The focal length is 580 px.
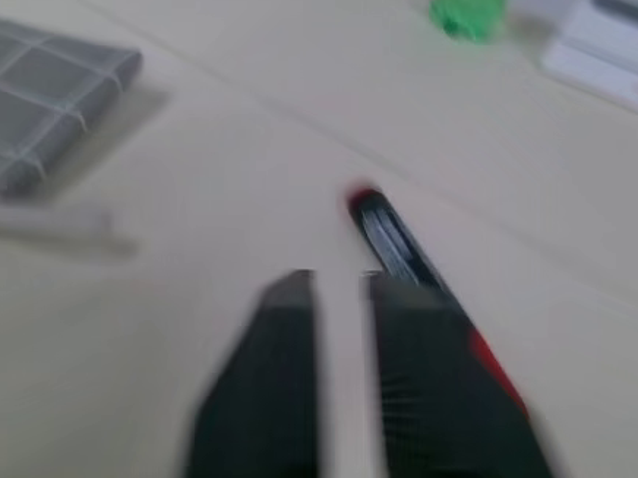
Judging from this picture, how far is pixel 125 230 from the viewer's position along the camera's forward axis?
0.23 meters

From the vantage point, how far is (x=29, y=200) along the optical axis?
0.24m

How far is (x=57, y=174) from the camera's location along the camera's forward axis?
0.826ft

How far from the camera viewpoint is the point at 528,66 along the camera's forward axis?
0.50 m

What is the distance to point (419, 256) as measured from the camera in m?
0.26

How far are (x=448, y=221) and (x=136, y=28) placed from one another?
26.1cm

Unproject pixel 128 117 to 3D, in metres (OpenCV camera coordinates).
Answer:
(-0.102, -0.065, 0.303)

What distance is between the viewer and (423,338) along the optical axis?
0.236ft

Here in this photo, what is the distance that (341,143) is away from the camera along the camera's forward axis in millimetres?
339

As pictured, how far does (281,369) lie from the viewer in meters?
0.07

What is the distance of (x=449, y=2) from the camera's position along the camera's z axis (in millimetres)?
505

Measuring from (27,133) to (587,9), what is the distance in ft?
1.39

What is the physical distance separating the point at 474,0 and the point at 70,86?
1.182ft

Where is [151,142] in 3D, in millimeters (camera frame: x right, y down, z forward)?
(-85, -49, 290)

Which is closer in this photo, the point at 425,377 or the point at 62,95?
the point at 425,377

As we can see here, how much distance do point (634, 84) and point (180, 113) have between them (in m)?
0.36

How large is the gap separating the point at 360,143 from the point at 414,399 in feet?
0.95

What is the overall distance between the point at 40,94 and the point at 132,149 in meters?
0.05

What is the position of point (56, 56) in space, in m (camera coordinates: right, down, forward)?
(-0.141, -0.098, 0.301)
